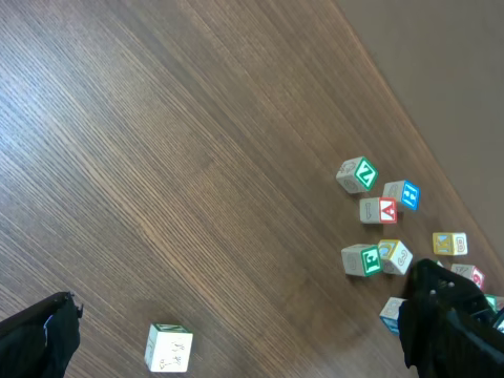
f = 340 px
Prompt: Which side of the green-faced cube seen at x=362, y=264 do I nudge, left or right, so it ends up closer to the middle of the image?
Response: right

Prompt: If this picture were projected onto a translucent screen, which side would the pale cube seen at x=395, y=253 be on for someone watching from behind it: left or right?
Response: left

